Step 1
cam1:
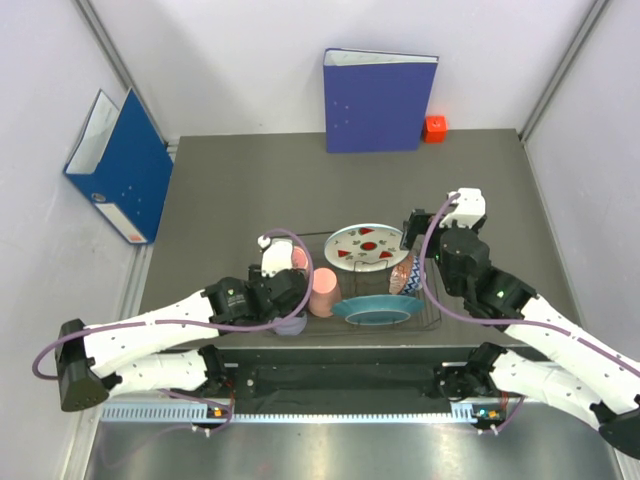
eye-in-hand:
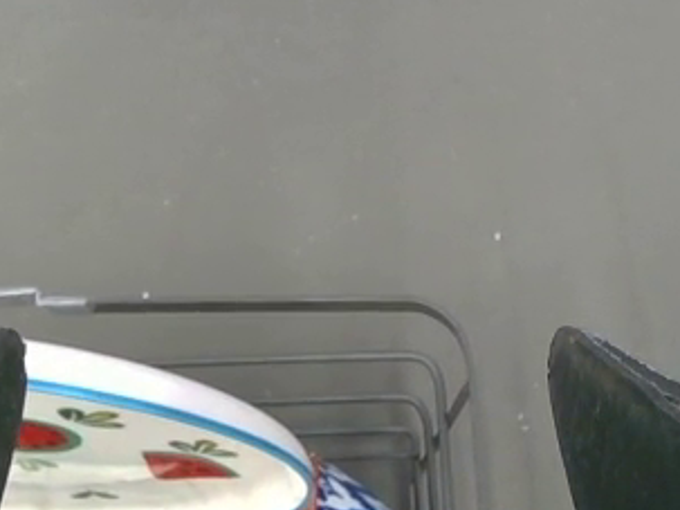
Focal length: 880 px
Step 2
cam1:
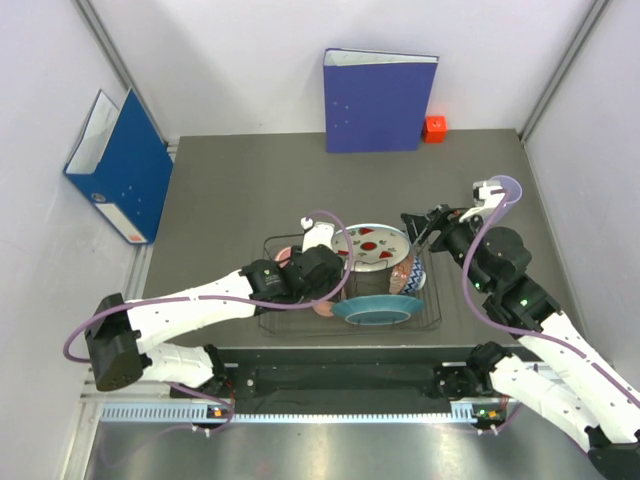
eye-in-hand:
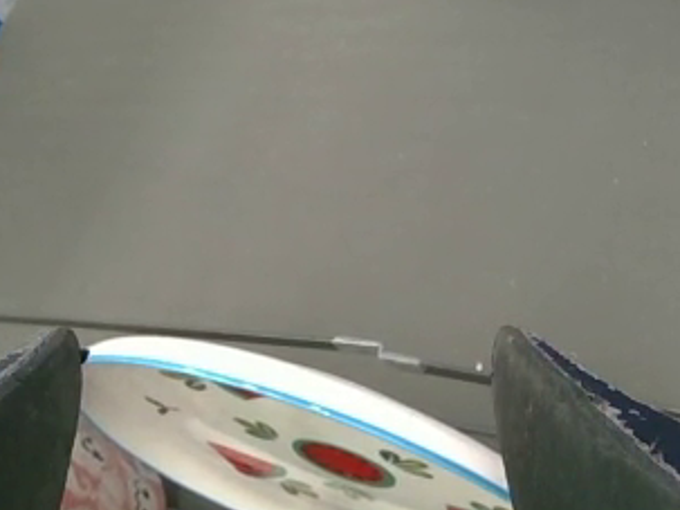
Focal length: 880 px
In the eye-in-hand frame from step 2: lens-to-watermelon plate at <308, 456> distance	13.5 inches.
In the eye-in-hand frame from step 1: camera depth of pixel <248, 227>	16.9 inches.
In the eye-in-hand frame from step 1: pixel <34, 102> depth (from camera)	18.8 inches.
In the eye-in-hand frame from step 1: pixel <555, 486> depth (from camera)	14.3 inches.
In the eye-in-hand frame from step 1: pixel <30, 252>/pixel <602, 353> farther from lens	Pixel <30, 252>.
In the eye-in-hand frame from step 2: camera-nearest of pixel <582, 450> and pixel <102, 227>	Pixel <582, 450>.
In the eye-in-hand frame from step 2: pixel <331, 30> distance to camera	25.6 inches.
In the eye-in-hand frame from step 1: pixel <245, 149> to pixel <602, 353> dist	13.2 inches.
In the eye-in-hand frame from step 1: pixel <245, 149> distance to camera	17.6 inches.
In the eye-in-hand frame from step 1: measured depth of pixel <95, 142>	18.2 inches.
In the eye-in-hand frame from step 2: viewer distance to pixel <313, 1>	26.8 inches.
